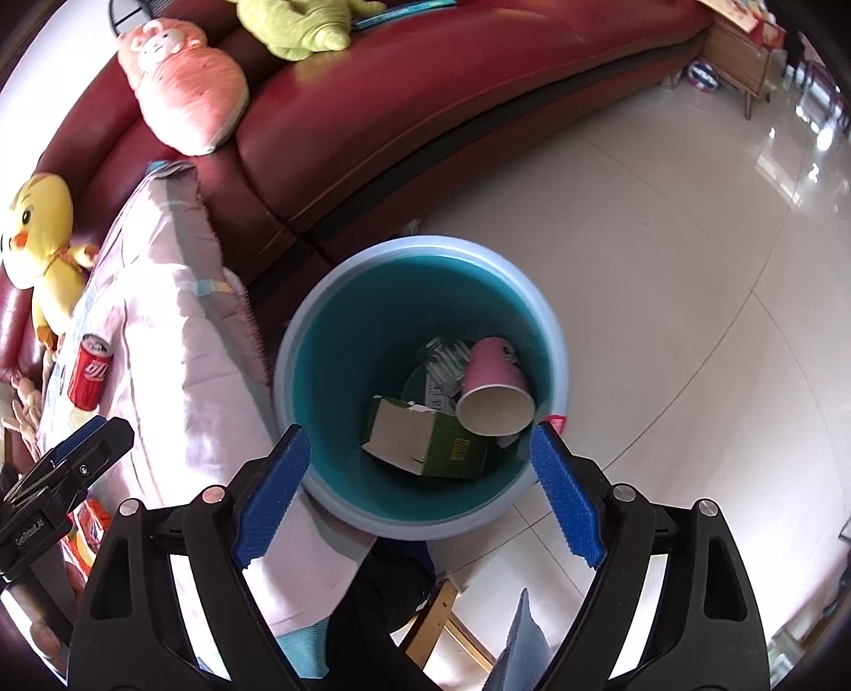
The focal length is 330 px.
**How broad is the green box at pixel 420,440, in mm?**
64

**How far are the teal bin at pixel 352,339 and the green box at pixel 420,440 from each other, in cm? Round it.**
12

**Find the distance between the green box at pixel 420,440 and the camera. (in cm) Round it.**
30

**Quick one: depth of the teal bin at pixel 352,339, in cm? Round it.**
33

